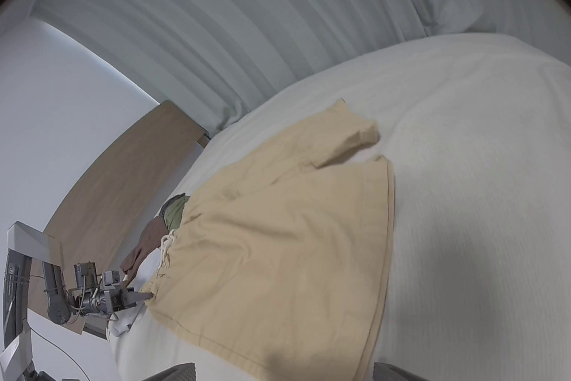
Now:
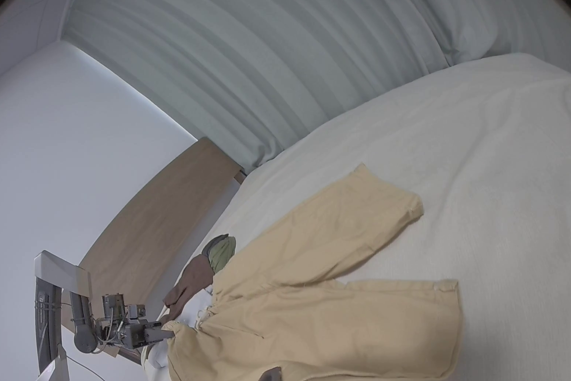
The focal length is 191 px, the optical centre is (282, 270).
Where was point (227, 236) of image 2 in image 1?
[183, 195]
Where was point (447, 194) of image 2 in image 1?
[399, 122]
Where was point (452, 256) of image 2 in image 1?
[400, 171]
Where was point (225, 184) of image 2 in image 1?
[188, 149]
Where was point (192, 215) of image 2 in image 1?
[152, 180]
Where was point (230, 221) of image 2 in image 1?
[189, 182]
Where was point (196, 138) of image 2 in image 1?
[158, 102]
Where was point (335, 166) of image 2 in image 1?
[294, 117]
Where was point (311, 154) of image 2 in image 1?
[275, 111]
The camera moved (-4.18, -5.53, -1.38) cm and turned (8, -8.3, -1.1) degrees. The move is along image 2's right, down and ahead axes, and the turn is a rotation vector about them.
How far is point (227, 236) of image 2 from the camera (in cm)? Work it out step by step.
Same point in image 1: (183, 195)
Lens distortion: too large to triangulate
Depth: about 68.6 cm
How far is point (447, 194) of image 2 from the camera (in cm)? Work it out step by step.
Same point in image 1: (399, 122)
Lens distortion: too large to triangulate
Depth: about 18.9 cm
